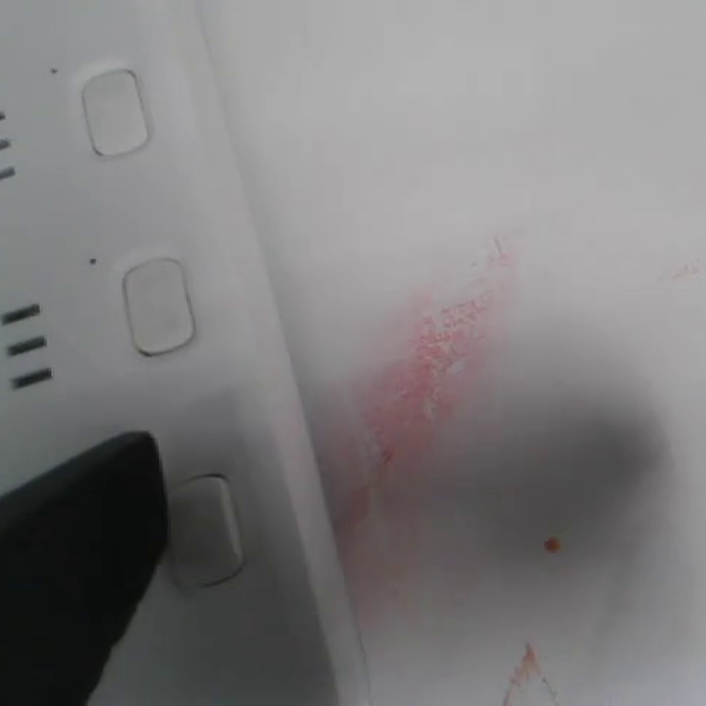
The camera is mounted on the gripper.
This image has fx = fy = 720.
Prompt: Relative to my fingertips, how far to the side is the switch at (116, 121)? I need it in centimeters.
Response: left by 6.6 centimetres

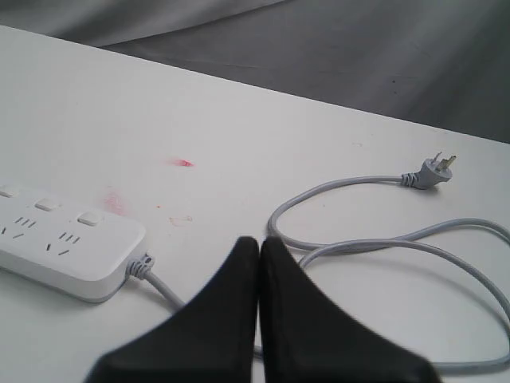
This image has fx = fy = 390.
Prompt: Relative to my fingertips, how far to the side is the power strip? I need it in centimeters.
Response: left by 13.8 centimetres

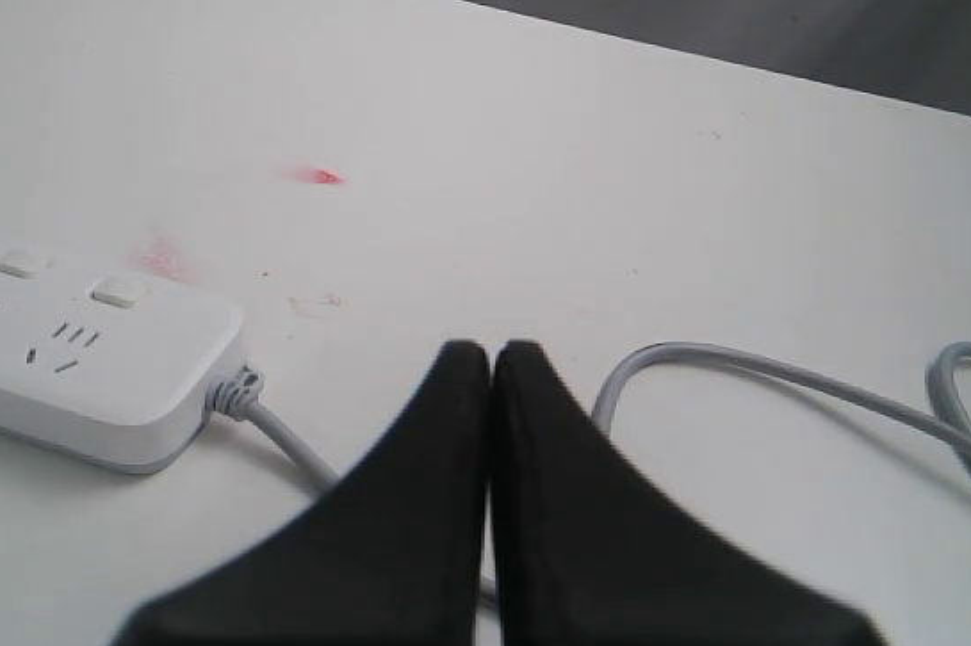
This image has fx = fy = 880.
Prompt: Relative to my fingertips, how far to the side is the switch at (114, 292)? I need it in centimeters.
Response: left by 13.7 centimetres

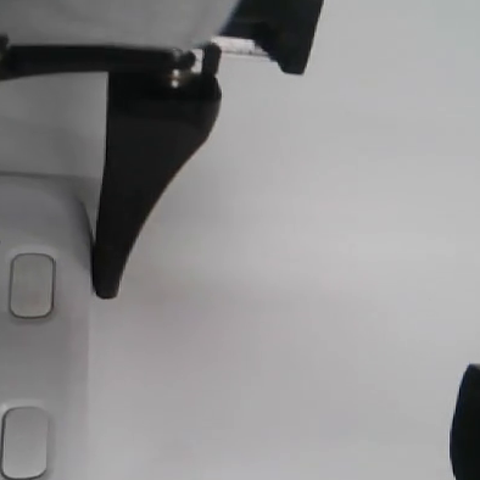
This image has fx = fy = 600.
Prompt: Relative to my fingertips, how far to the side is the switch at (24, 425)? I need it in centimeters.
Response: left by 4.7 centimetres

